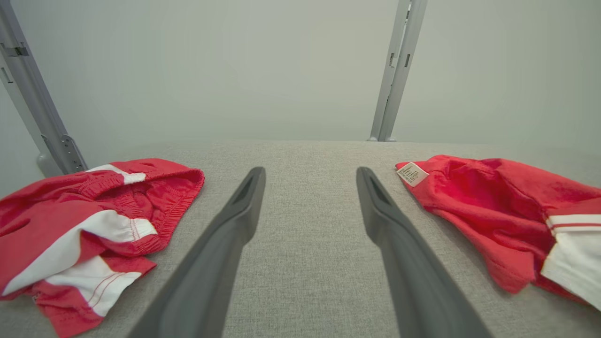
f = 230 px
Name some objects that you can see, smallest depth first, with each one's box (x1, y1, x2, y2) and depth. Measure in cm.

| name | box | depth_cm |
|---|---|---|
| red and white garment | [0, 159, 204, 337] | 16.0 |
| red and white garment | [396, 155, 601, 310] | 20.4 |

